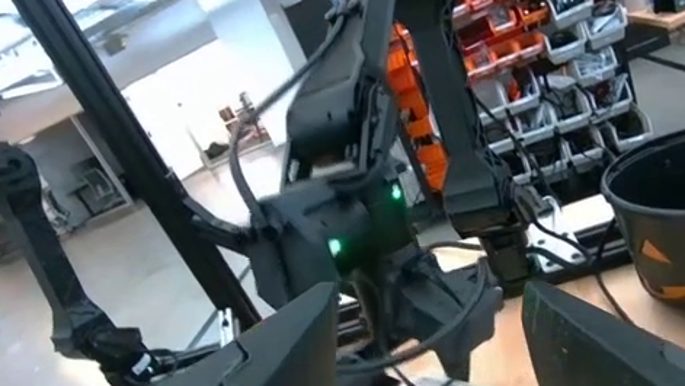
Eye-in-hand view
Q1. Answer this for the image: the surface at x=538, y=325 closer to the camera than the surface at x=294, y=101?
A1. yes

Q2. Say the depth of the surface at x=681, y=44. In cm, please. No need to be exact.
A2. 358 cm

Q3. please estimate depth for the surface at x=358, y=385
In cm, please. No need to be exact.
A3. 30 cm

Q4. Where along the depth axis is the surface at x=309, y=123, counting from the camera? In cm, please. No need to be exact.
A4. 32 cm

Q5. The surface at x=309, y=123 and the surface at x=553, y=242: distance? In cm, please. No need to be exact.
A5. 39 cm

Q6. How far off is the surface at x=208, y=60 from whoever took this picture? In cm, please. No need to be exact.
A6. 493 cm

